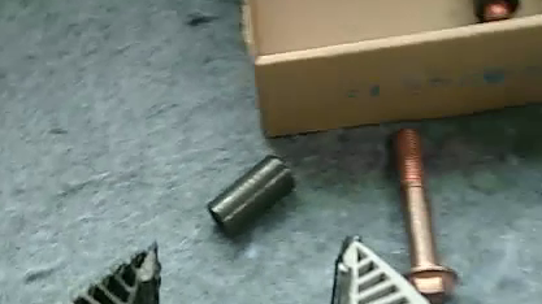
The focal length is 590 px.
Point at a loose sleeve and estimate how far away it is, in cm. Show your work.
Pixel: (251, 194)
Edges: (216, 224), (288, 167)
Size in pixels = √((288 − 216)² + (224 − 167)²) = 92 px
Real size ≈ 3.7 cm
Depth = focal length × real size ÷ size in pixels = 590 × 3.7 ÷ 92 = 23.7 cm
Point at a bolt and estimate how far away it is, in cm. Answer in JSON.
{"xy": [417, 217], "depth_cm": 22.2}
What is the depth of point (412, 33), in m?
0.273
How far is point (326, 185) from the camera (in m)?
0.246
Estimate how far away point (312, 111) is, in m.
0.244
